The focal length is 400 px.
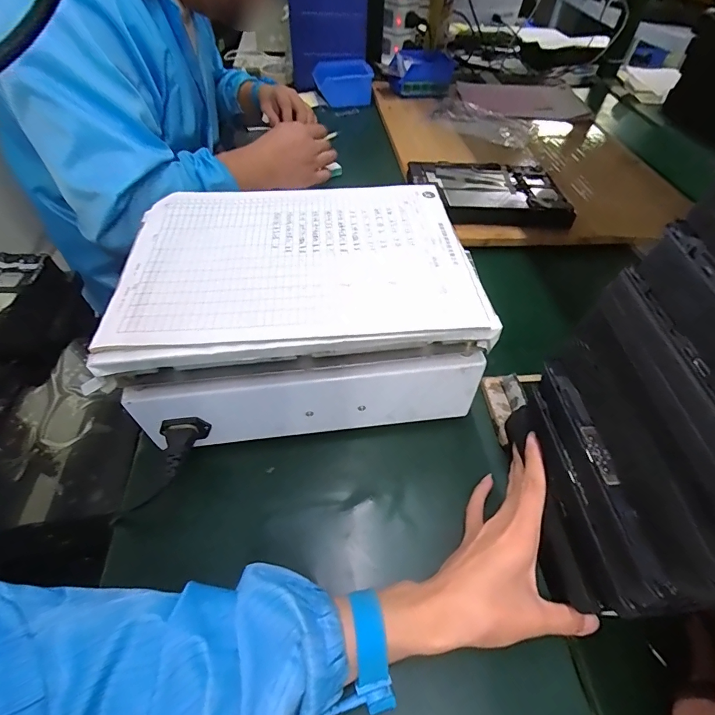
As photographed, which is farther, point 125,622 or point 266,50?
point 266,50

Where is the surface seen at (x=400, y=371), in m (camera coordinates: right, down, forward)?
(0.036, 0.011, 0.330)

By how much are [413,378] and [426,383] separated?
1.4cm

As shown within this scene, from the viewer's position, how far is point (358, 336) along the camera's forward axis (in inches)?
11.42

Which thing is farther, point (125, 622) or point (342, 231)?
point (342, 231)

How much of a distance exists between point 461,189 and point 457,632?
0.606m

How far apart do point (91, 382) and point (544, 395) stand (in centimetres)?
50.2

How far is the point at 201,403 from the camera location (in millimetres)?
336

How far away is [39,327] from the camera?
1.733 feet

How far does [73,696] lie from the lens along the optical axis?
218 mm

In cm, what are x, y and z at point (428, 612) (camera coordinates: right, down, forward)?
(4.7, 16.8, 26.3)

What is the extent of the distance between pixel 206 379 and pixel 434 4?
128.7cm

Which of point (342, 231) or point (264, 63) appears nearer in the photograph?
point (342, 231)

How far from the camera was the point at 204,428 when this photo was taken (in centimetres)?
35.6

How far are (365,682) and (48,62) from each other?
27.29 inches

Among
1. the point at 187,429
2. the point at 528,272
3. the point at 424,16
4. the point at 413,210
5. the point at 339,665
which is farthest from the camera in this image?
the point at 424,16

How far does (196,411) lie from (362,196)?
0.263m

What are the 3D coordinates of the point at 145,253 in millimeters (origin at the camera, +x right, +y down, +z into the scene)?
(-187, -92, 353)

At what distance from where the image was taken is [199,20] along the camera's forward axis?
0.663 m

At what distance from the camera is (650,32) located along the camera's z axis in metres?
1.959

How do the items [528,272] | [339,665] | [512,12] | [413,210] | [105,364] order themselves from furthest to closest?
1. [512,12]
2. [528,272]
3. [413,210]
4. [105,364]
5. [339,665]

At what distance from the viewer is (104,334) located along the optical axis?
0.290 m

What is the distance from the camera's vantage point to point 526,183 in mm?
671
